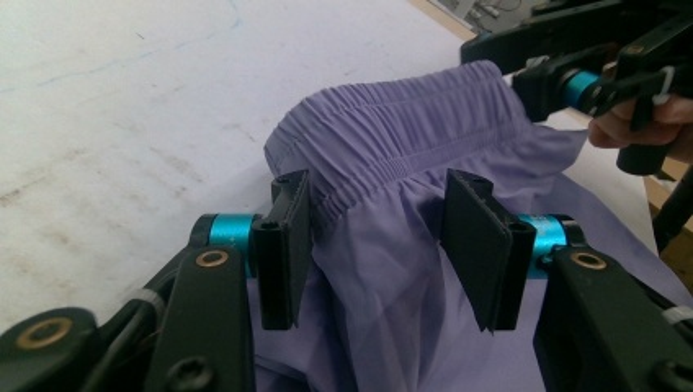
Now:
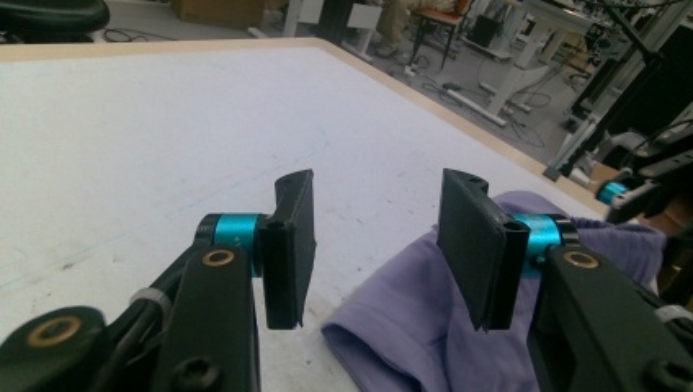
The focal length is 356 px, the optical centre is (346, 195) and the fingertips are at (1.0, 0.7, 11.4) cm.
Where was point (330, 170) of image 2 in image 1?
[240, 62]
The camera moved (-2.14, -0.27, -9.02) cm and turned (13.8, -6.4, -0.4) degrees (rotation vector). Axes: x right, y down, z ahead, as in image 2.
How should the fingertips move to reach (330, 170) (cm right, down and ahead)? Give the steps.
Match in image 1: (240, 62)
Lens distortion: small
Corrected for the turn = (240, 62) rotated by (-13.8, 6.4, 0.4) degrees = (287, 155)
Parallax in x = 287 - 330 = -43 px
Pixels from centre = 287 - 346 = -59 px
Depth = (focal length * move right - pixels from centre * move ahead) / parallax = (356 * (-2.14) - (-59) * (-9.02)) / (-43) = (-761.84 - 532.18) / (-43) = -1294.02 / (-43) = 30.1 cm
Right of the camera = (x - centre x) * depth / focal length = (330 - 346) * 30.1 / 356 = -1.4 cm
Down from the camera = (y - centre y) * depth / focal length = (170 - 195) * 30.1 / 356 = -2.1 cm
Offset = (right, down, depth) - fingertips = (-1.4, -2.1, 30.1) - (1.0, 0.7, 11.4) = (-2.4, -2.8, 18.7) cm
Between the fingers? no
